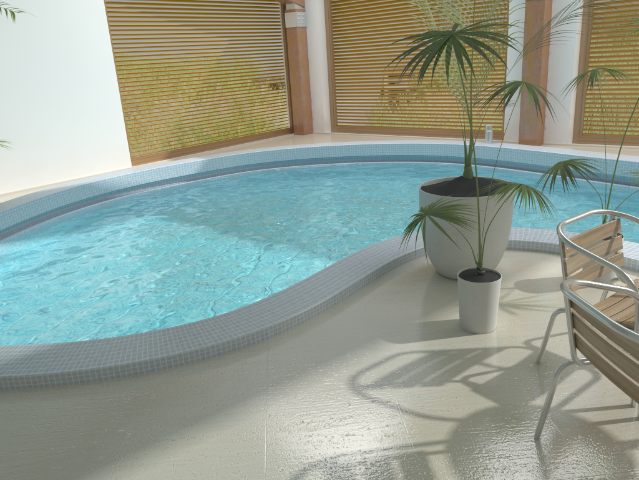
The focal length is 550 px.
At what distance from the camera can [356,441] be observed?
7.81 ft

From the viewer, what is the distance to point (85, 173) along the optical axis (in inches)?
343

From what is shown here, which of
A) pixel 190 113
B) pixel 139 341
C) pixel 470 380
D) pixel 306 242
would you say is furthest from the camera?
pixel 190 113

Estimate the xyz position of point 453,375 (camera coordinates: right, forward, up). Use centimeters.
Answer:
(68, 281, -69)

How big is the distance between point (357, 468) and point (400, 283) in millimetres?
1903

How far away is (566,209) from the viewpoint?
251 inches

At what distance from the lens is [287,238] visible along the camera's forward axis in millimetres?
5982

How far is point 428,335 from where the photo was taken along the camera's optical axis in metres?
3.22

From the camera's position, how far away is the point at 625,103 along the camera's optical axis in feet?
28.0

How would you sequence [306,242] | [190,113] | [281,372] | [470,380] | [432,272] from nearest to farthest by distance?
[470,380], [281,372], [432,272], [306,242], [190,113]

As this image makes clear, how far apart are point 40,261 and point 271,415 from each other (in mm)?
4193

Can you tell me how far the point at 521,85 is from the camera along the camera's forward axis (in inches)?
113

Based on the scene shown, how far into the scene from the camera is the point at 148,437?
2.49 m

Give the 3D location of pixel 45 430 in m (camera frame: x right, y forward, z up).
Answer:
(-1.28, 2.59, -0.89)

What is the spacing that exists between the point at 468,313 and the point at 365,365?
2.31 feet

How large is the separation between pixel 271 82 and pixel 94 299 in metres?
12.9

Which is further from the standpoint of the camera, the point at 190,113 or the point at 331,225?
the point at 190,113

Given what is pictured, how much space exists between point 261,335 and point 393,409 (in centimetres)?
100

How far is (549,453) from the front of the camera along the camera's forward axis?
2236mm

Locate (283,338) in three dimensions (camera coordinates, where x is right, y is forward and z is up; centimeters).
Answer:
(-21, 330, -59)

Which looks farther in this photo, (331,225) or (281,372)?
(331,225)

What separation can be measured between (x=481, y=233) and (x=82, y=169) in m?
6.98
